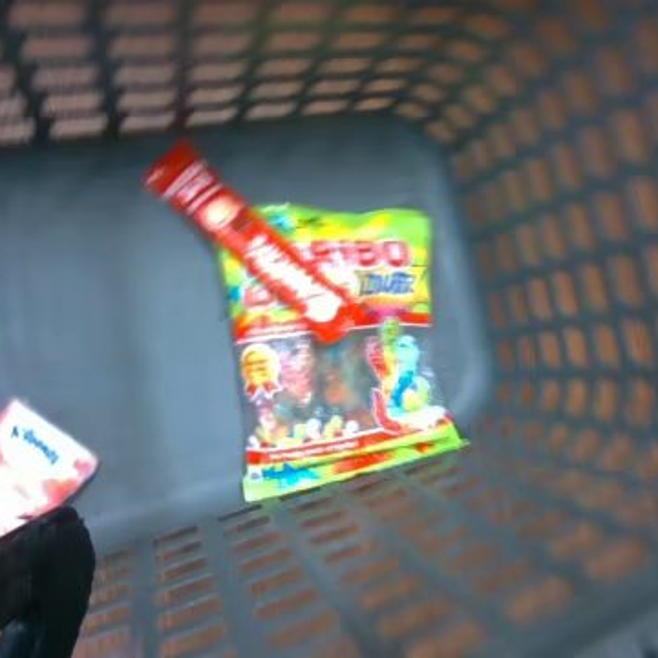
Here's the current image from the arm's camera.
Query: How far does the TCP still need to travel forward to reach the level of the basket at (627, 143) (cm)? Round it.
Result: Still 24 cm.
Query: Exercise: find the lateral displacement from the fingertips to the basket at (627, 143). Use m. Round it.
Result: Something like 0.11 m to the right.
